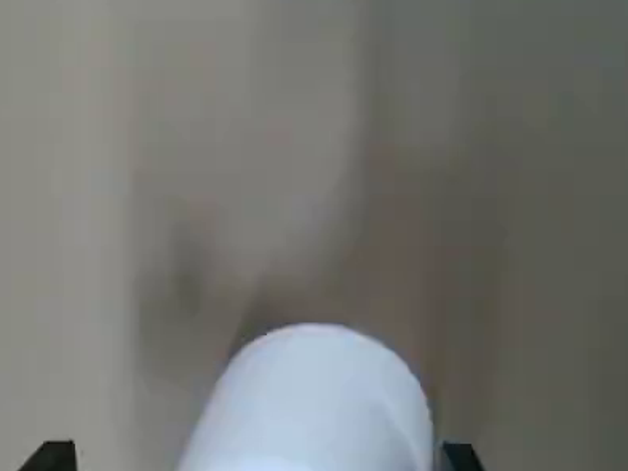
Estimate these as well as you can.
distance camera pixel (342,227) 19.2 centimetres
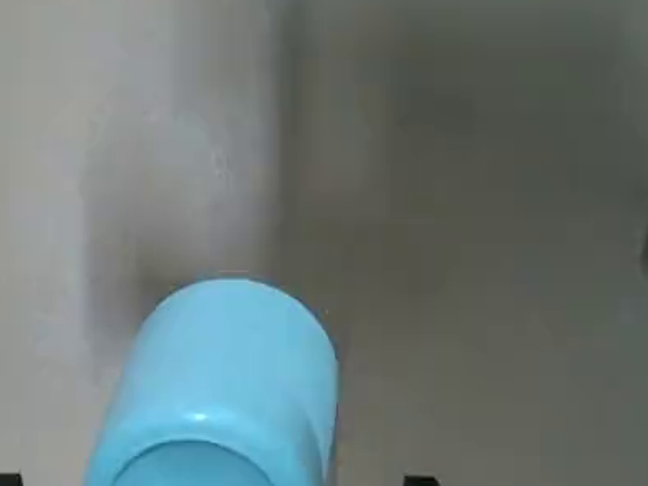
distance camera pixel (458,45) 20.4 centimetres
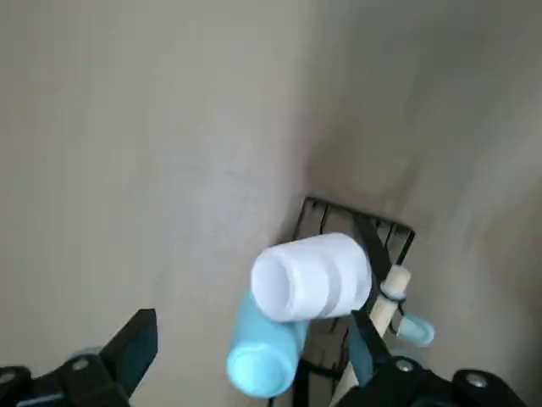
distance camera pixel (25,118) 38.5 centimetres
